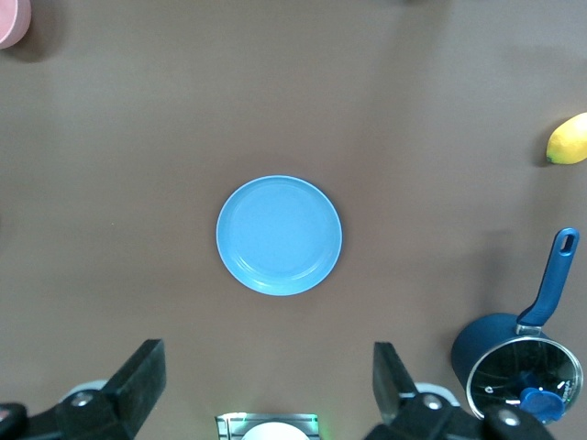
(1) what depth is the surface at x=122, y=82 at
(1) 53.2 cm (2) 90.8 cm (3) 31.2 cm
Solution: (1)
(2) what is distance of the surface at x=347, y=292 to the camera
(1) 113.4 cm (2) 60.4 cm
Solution: (2)
(3) Compute the depth of the surface at x=514, y=266 in camera coordinates.
(1) 58.0 cm (2) 34.6 cm
Solution: (1)
(4) Camera-to-surface at x=340, y=347 range?
(1) 39.8 cm (2) 63.2 cm
Solution: (2)
(5) How far away does the surface at x=400, y=214 sit from the point where this was shot?
(1) 21.6 cm (2) 13.3 cm (3) 56.6 cm (4) 34.9 cm
Solution: (3)
